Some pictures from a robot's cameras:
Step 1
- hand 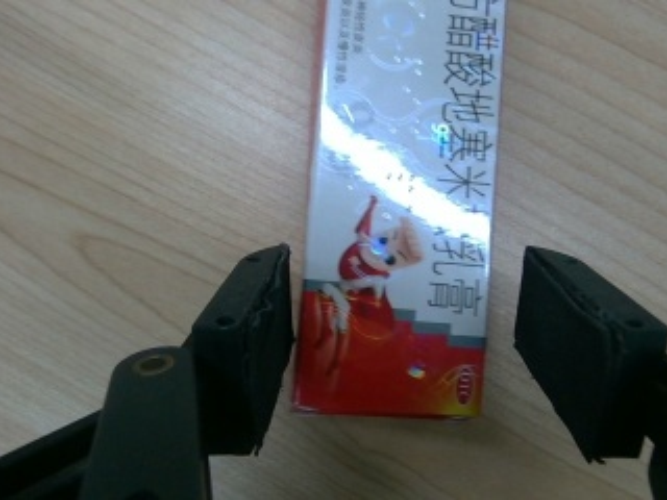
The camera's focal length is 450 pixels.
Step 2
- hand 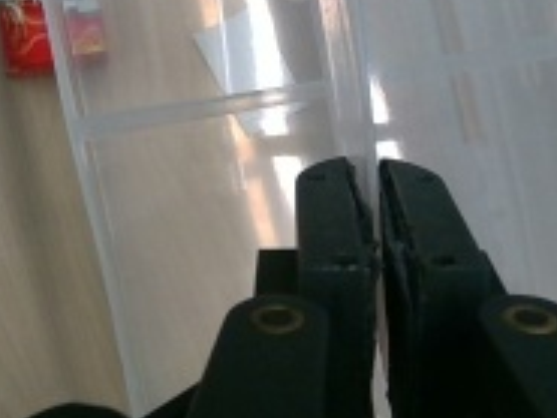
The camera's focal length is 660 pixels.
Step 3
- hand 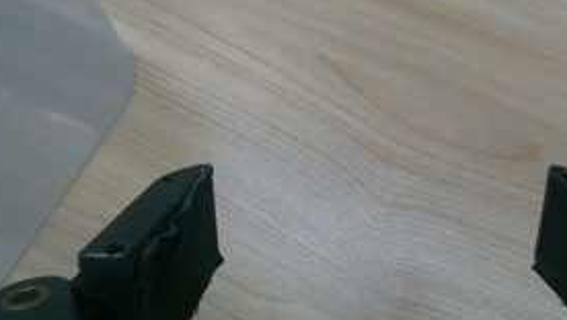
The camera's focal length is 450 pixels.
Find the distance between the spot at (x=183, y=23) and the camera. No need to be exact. approx. 20 cm
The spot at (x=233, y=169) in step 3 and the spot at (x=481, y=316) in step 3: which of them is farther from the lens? the spot at (x=233, y=169) in step 3
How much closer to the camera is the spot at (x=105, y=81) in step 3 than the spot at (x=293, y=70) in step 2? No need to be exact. 10 cm
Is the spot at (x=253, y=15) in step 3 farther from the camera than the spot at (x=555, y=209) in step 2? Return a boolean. false
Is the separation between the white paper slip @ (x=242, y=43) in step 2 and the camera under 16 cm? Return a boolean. false
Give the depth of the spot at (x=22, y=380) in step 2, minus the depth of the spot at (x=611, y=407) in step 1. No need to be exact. 21 cm
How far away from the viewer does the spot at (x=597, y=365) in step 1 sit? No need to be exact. approx. 7 cm
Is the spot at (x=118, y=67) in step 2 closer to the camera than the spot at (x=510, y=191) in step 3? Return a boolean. false
